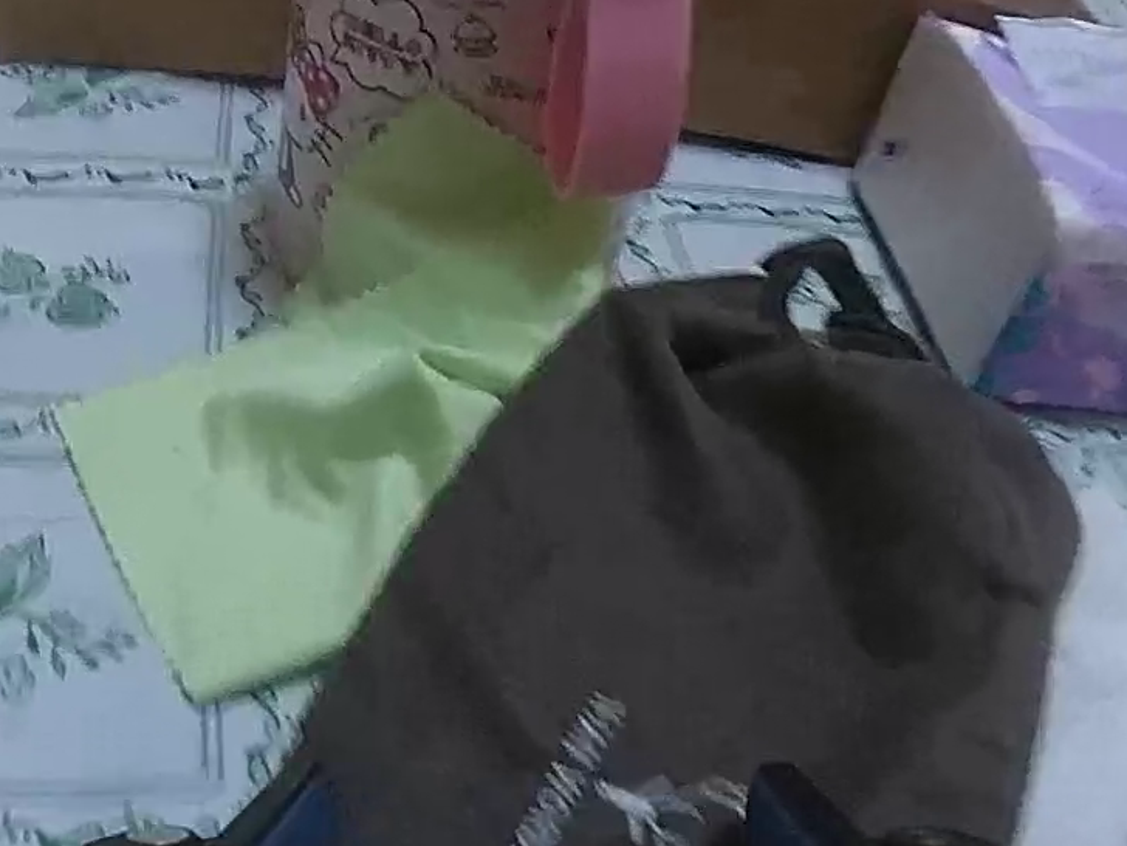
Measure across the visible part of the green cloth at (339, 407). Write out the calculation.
Actual size ≈ 11.1 cm
Opposite edges: (132, 590), (572, 202)
Apparent size = sqrt((572 - 132)^2 + (590 - 202)^2) = 587 px
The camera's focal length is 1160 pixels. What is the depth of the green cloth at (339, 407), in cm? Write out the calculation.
Distance from the camera = focal length * actual size / apparent size = 1160 * 11.1 / 587 = 21.9 cm
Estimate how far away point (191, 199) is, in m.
0.27
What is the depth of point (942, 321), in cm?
28.6
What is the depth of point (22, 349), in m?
0.23
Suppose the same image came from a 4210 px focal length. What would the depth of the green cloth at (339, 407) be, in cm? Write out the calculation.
Distance from the camera = focal length * actual size / apparent size = 4210 * 11.1 / 587 = 79.6 cm
